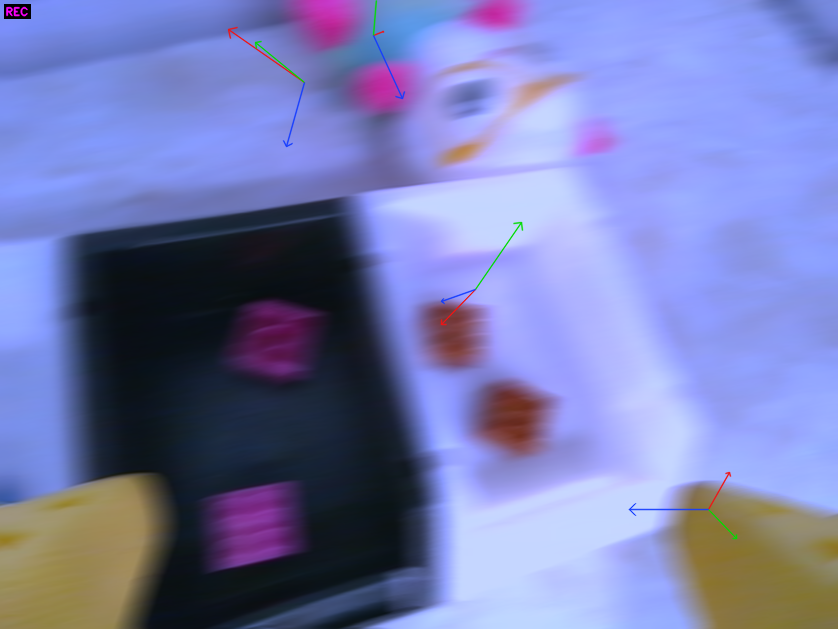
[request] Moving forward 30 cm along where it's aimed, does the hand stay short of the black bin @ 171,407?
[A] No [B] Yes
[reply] [A] No
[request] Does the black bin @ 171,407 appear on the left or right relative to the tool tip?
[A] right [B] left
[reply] [B] left
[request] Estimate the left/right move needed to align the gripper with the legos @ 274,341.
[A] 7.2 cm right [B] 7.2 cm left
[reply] [B] 7.2 cm left
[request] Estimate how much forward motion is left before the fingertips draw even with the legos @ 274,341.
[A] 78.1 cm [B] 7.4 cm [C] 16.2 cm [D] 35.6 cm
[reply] [C] 16.2 cm
